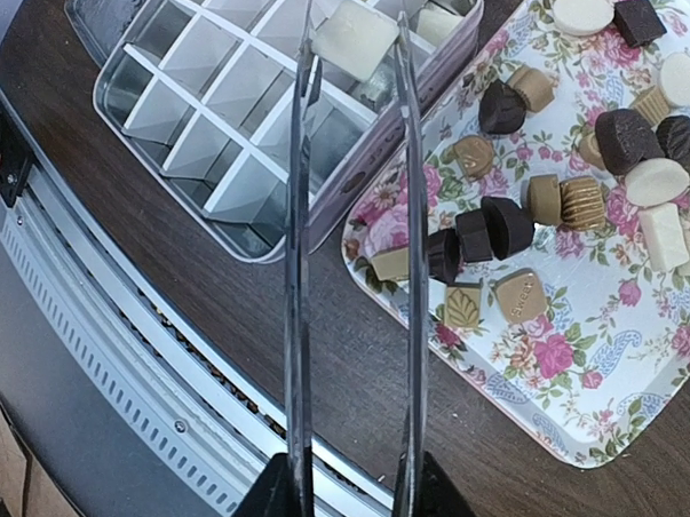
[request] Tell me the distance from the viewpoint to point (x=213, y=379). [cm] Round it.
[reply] 26
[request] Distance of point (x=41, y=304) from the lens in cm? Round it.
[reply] 31
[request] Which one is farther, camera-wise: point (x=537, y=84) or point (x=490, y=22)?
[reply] point (x=490, y=22)
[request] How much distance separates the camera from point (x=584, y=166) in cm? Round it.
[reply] 18
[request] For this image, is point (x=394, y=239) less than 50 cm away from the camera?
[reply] Yes
